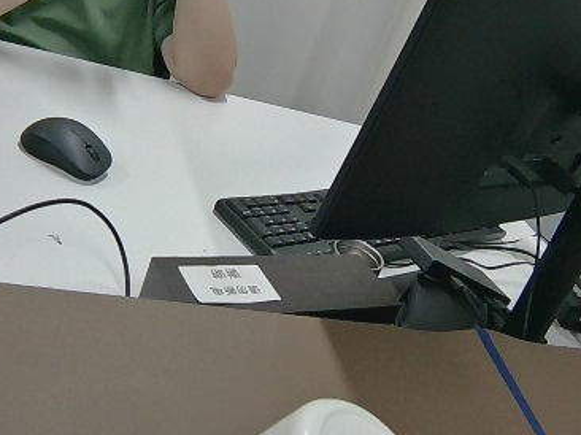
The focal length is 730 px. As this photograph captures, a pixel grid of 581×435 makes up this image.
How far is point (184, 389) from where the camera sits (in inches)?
18.05

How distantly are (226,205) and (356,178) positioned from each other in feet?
0.98

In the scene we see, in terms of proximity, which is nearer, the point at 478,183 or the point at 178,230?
the point at 478,183

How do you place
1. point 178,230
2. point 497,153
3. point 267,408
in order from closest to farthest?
1. point 267,408
2. point 497,153
3. point 178,230

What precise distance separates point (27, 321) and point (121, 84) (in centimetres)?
67.3

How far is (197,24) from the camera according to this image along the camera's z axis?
3.551 feet

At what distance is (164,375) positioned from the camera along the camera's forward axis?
46.2 cm

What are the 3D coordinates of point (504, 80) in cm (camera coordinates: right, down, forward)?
(17.8, -11.5, 60.2)

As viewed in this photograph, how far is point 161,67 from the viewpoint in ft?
3.94

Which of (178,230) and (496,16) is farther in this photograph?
(178,230)

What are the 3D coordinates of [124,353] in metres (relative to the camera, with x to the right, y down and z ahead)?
(-0.103, 0.084, 0.467)

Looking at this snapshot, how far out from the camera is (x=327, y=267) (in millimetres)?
709

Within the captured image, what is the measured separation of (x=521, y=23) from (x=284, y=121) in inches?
25.31

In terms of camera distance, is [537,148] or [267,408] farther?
[537,148]

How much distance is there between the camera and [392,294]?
707 mm

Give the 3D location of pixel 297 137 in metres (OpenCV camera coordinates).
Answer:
(0.011, -0.125, 1.137)

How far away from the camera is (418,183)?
631 millimetres

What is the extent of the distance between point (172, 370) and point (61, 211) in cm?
34.1

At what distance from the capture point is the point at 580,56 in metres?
0.65

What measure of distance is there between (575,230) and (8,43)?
0.82 m

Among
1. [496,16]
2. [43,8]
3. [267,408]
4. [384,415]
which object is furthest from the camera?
[43,8]

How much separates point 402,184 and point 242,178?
0.37 metres

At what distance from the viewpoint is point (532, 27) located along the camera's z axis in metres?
0.58
